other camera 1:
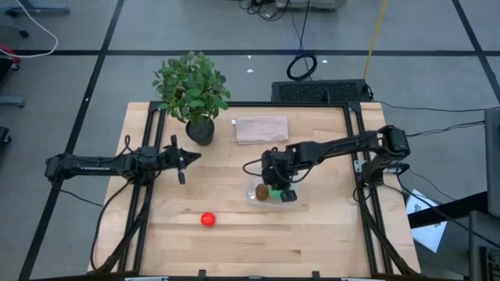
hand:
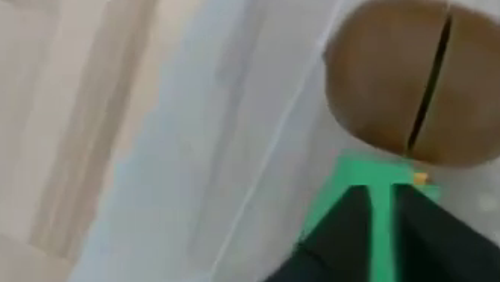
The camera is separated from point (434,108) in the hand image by 133 mm.
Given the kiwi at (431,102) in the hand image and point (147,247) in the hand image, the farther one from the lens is point (147,247) in the hand image.
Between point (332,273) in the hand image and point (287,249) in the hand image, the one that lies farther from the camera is point (287,249) in the hand image.
